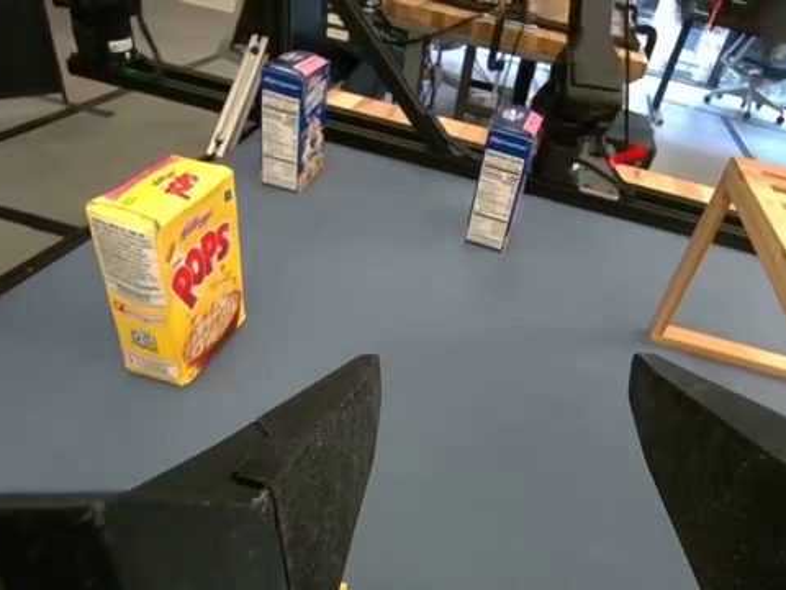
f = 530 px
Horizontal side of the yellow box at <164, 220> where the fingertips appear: right
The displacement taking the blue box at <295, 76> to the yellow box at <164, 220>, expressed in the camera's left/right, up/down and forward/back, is 0.000 m left, 0.153 m down and 0.203 m back.
